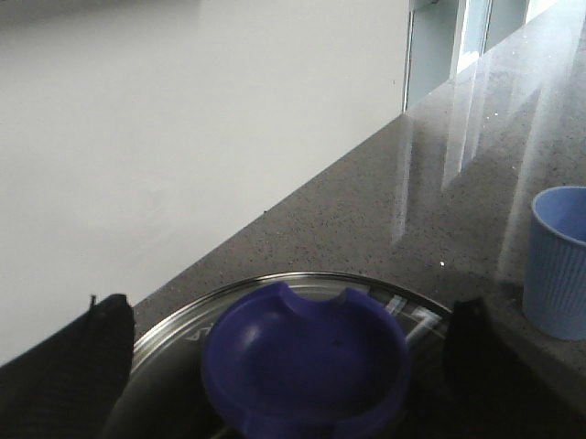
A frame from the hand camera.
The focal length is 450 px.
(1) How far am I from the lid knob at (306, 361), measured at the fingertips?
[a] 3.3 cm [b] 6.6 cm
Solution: [a]
